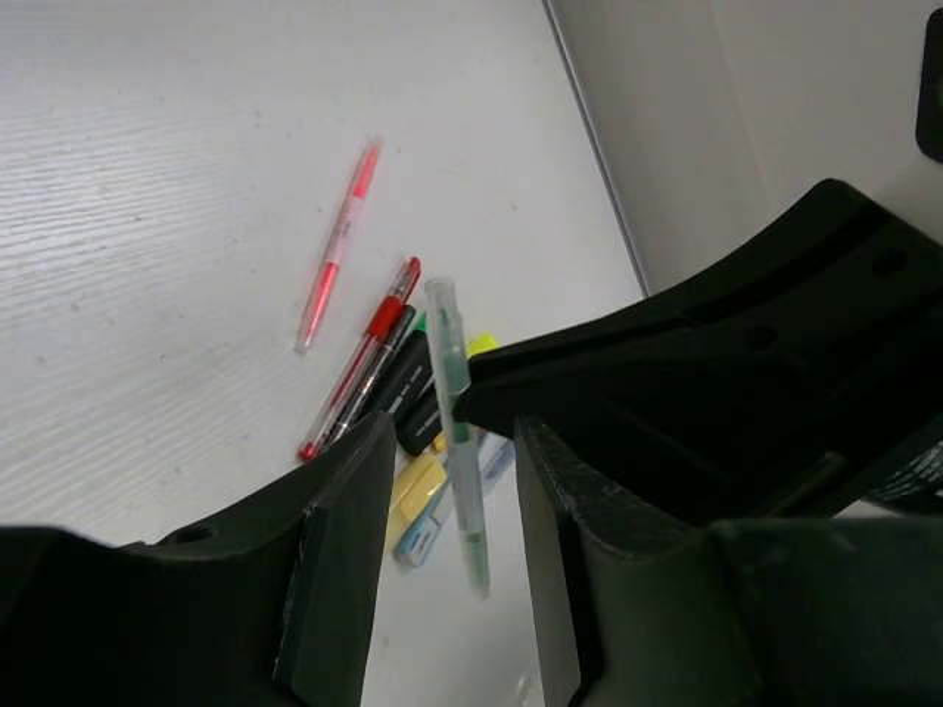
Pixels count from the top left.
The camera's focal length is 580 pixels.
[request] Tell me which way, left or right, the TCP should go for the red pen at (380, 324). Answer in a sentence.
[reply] For alignment with the red pen at (380, 324), the direction of travel is left.
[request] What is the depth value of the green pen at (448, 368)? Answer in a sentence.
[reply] Measured from the camera, the green pen at (448, 368) is 16.1 centimetres away.
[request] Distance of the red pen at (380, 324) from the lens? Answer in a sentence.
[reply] The photo places the red pen at (380, 324) at a depth of 34.6 centimetres.
